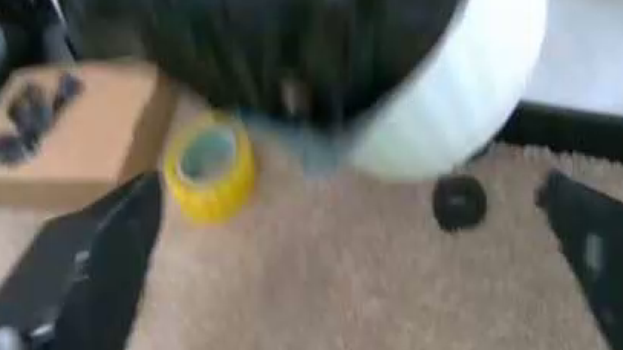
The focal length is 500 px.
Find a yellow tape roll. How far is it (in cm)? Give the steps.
Location: (208, 165)
Edge pixels: (186, 129), (239, 208)
Span in the image = √((239 - 186)² + (208 - 129)²) = 95 px
Actual span ≈ 13.2 cm
Distance = focal length · actual span / span in the image = 500 · 13.2 / 95 = 69.5 cm
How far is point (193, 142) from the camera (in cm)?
72.7
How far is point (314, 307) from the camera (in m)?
0.590
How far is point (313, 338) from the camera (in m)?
0.571
